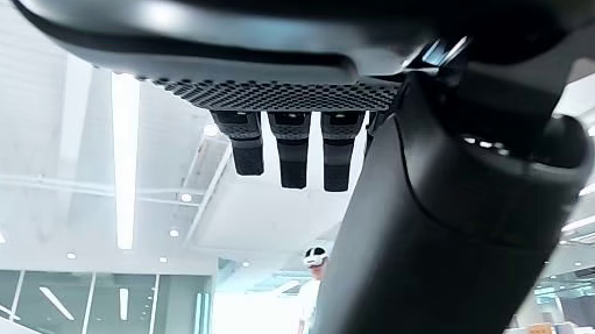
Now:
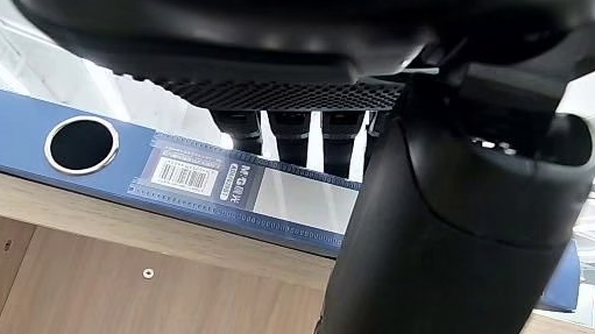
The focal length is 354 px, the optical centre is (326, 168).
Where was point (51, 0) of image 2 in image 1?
on the gripper
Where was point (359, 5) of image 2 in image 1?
on the gripper
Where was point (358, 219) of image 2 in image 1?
on the gripper
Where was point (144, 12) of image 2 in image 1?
on the gripper
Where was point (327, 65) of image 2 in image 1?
on the gripper
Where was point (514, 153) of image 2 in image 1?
on the gripper
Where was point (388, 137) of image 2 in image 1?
on the gripper
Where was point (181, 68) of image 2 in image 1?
on the gripper
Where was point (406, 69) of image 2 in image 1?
on the gripper
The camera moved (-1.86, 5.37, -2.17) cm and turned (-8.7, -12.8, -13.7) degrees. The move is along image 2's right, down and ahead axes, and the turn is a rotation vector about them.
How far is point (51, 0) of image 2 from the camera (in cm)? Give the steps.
In image 1: it moves with the camera, so can't triangulate
Estimated depth: about 4.8 cm
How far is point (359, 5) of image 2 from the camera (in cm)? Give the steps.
In image 1: it moves with the camera, so can't triangulate
Estimated depth: about 4.8 cm
